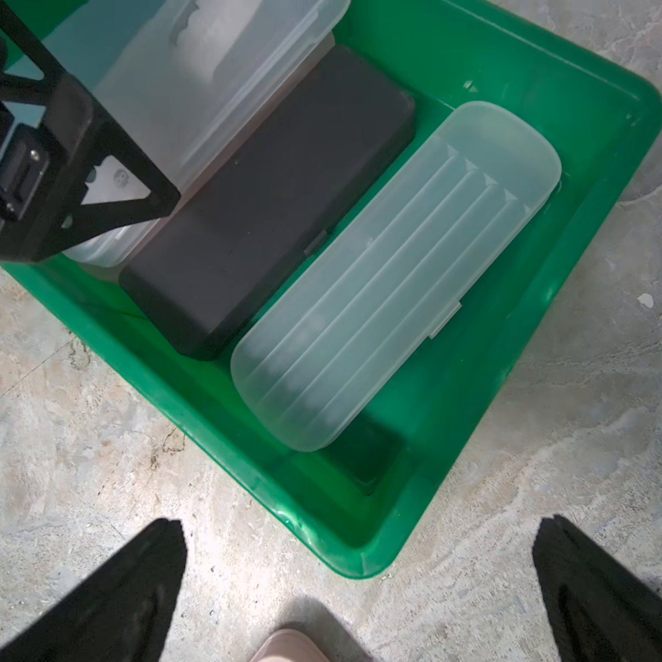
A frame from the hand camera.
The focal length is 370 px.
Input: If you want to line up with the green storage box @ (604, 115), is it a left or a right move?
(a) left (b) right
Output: b
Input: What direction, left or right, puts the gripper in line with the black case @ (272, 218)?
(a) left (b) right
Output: a
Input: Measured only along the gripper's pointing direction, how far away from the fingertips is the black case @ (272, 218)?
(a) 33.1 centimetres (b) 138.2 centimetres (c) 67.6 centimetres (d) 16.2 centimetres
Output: d
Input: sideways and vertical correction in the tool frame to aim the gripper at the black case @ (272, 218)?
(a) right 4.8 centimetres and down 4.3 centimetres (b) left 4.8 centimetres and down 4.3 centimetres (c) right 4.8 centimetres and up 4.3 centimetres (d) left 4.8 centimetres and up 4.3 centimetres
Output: d
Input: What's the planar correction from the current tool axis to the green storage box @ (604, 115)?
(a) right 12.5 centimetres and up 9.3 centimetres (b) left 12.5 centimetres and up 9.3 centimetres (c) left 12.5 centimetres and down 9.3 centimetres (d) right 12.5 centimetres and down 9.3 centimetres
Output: a
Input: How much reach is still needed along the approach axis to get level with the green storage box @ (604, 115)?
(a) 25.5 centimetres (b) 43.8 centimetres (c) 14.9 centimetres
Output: c
